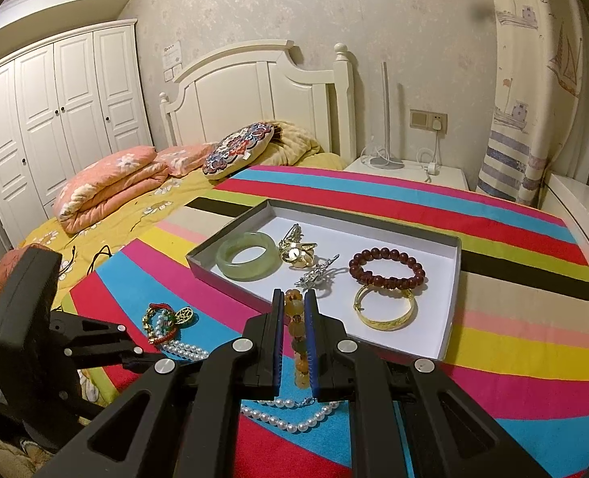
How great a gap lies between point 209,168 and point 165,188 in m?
0.329

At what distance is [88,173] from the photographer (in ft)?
3.143

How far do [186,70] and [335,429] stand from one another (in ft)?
6.312

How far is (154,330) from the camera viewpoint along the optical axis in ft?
0.762

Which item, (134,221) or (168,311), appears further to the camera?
(134,221)

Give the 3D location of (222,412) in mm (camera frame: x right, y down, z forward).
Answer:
(-18, 44, 50)

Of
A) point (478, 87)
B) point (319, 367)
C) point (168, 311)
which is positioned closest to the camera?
point (319, 367)

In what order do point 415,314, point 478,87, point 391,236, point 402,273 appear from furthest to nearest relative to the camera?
point 478,87 → point 391,236 → point 402,273 → point 415,314

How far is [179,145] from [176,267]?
187.3 centimetres

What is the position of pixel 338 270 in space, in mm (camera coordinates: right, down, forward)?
(51, 36, 280)

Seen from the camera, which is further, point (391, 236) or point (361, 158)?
point (361, 158)

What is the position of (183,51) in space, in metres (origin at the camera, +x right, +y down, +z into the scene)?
(-0.832, -1.408, 1.324)

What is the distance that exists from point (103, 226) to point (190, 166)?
0.636 meters

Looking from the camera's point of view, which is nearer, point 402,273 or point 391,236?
point 402,273

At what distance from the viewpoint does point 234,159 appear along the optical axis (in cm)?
95.6

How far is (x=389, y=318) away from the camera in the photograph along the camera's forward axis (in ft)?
0.701

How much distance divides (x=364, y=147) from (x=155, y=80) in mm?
1916

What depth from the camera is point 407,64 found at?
0.802m

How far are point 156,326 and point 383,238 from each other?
29.7 centimetres

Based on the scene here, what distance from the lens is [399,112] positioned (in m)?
0.952

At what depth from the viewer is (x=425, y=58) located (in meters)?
0.740

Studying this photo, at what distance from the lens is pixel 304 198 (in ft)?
1.493

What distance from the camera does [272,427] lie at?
14.6 cm
